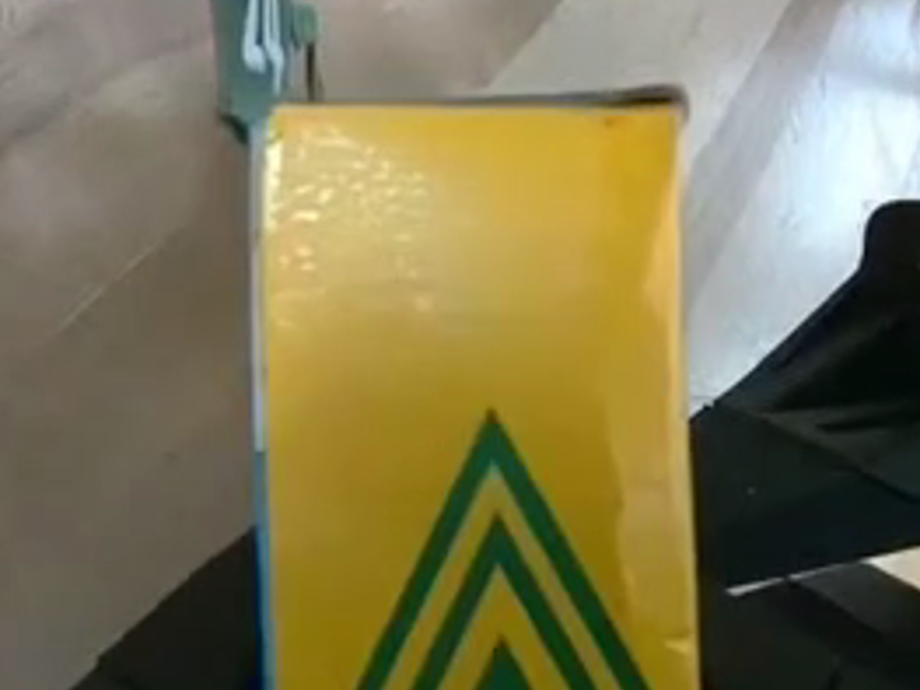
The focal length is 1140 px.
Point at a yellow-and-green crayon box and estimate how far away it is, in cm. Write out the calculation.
Location: (470, 253)
Opposite edges: (256, 420), (682, 389)
Span in the image = sqrt((682 - 256)^2 + (420 - 389)^2) = 427 px
Physical span ≈ 2.5 cm
Depth = focal length * physical span / span in the image = 1140 * 2.5 / 427 = 6.7 cm
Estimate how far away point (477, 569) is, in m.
0.07
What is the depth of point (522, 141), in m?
0.07
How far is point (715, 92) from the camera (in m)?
0.21
